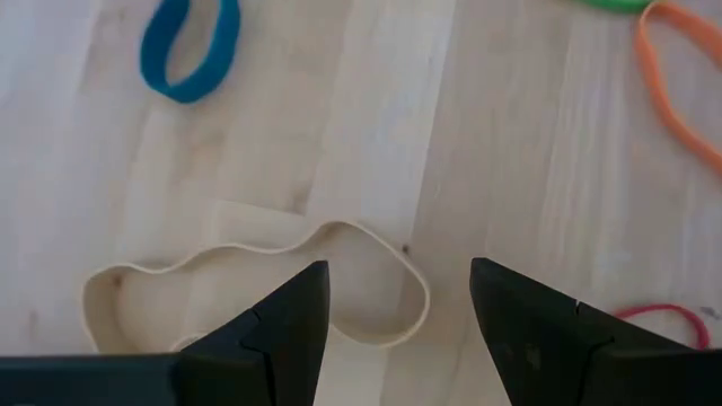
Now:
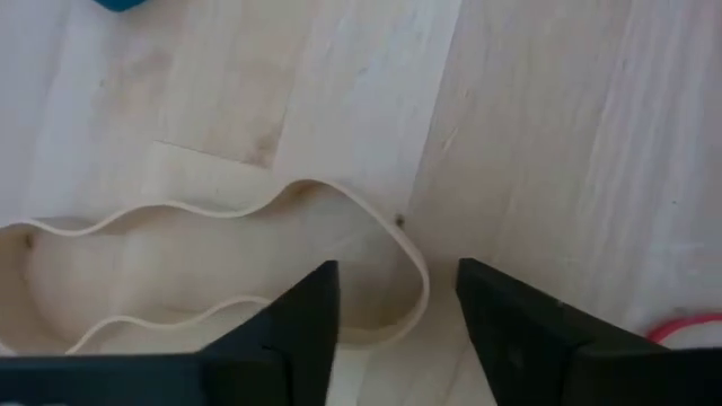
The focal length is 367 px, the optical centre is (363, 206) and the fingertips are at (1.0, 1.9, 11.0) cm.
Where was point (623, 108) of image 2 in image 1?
[565, 156]
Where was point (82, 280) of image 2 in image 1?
[161, 308]
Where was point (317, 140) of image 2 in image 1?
[339, 192]
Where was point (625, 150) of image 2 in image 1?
[570, 186]
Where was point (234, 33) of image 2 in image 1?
[272, 115]
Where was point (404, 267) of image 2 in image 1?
[410, 284]
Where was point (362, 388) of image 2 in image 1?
[383, 387]
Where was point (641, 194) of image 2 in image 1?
[585, 218]
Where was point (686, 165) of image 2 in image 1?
[616, 194]
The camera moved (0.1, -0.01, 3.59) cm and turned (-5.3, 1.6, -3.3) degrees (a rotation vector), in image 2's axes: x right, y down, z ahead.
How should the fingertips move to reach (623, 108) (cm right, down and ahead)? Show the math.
Match in image 1: (565, 156)
Lens distortion: small
Corrected for the turn = (565, 156) rotated by (5.3, -1.6, 3.3) degrees = (558, 133)
Parallax in x = 558 - 623 = -65 px
Pixels from centre = 558 - 363 = 195 px
Depth = (focal length · move right - pixels from centre · move ahead) / parallax = (367 · 0.1 - 195 · 3.59) / (-65) = (36.7 - 700.05) / (-65) = -663.35 / (-65) = 10.2 cm
Right of the camera = (x - centre x) · depth / focal length = (623 - 363) · 10.2 / 367 = 7.2 cm
Down from the camera = (y - centre y) · depth / focal length = (108 - 206) · 10.2 / 367 = -2.7 cm
From the fingertips = (right, down, depth) - fingertips = (7.2, -2.7, 10.2) - (1.0, 1.9, 11.0) = (6.2, -4.6, -0.8) cm
If I closed now, would that point be between the fingertips? no
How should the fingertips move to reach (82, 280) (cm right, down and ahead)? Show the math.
Match in image 1: (161, 308)
Lens distortion: small
Corrected for the turn = (161, 308) rotated by (5.3, -1.6, 3.3) degrees = (147, 262)
Parallax in x = 147 - 82 = 65 px
Pixels from centre = 147 - 363 = -216 px
Depth = (focal length · move right - pixels from centre · move ahead) / parallax = (367 · 0.1 - (-216) · 3.59) / 65 = (36.7 - (-775.44)) / 65 = 812.14 / 65 = 12.5 cm
Right of the camera = (x - centre x) · depth / focal length = (82 - 363) · 12.5 / 367 = -9.6 cm
Down from the camera = (y - centre y) · depth / focal length = (280 - 206) · 12.5 / 367 = 2.5 cm
From the fingertips = (right, down, depth) - fingertips = (-9.6, 2.5, 12.5) - (1.0, 1.9, 11.0) = (-10.6, 0.6, 1.5) cm
If I closed now, would that point be between the fingertips? no
